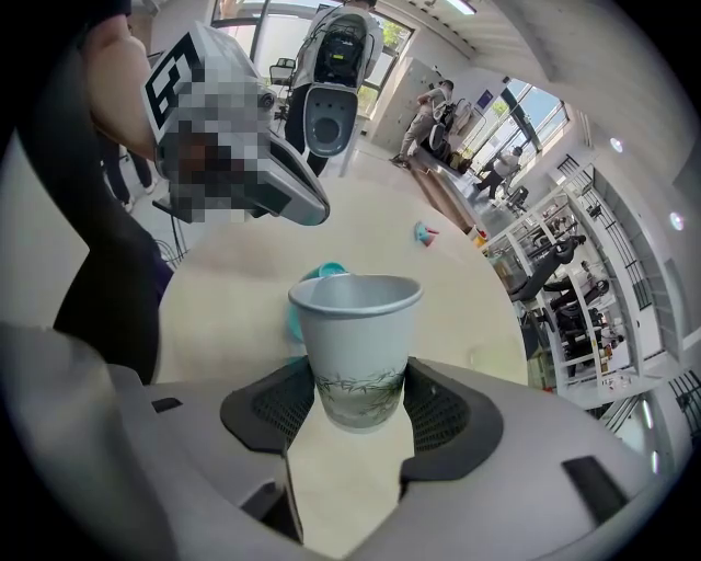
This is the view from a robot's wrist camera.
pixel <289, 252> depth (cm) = 28.5
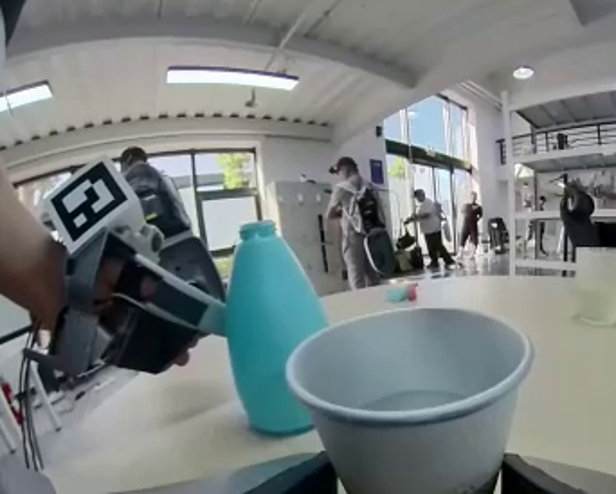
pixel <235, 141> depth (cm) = 441.1
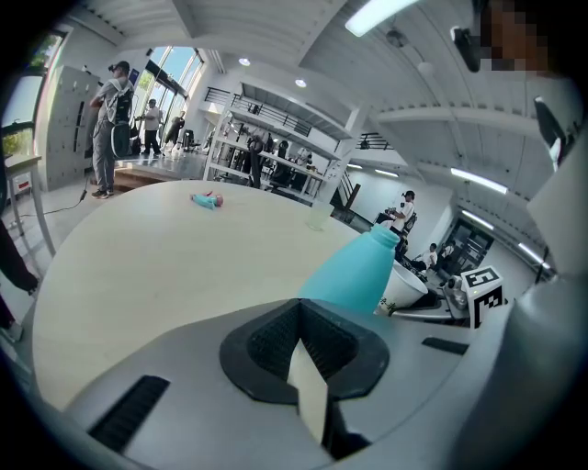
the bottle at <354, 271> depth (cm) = 11.0
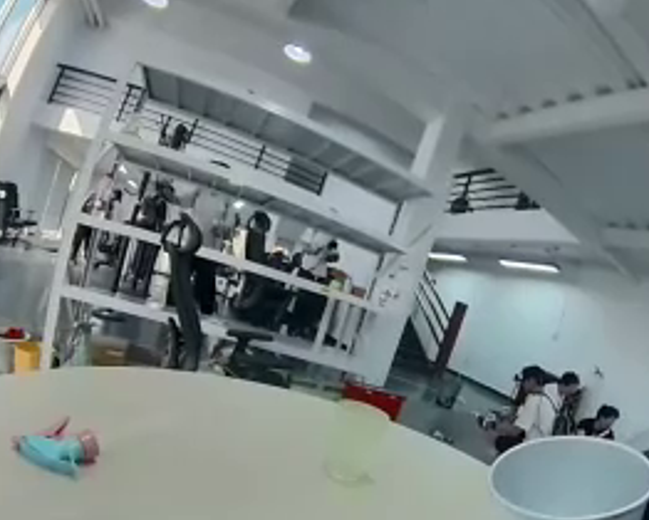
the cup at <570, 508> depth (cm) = 13.7
